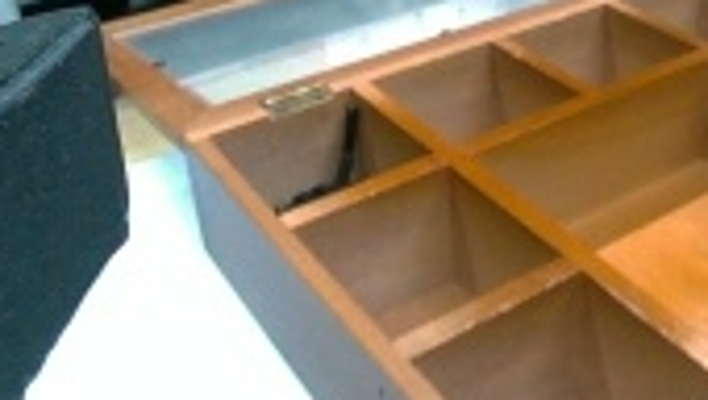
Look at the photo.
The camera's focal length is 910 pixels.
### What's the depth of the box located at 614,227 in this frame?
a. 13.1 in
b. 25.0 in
a. 13.1 in

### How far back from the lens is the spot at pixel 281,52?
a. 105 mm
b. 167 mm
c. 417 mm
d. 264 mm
c. 417 mm

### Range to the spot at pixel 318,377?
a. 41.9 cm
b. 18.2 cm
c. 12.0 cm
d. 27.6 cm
d. 27.6 cm

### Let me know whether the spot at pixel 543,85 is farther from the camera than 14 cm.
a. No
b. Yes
b. Yes

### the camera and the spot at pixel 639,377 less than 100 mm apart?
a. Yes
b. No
b. No

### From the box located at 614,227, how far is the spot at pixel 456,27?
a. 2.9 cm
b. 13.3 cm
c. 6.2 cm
b. 13.3 cm

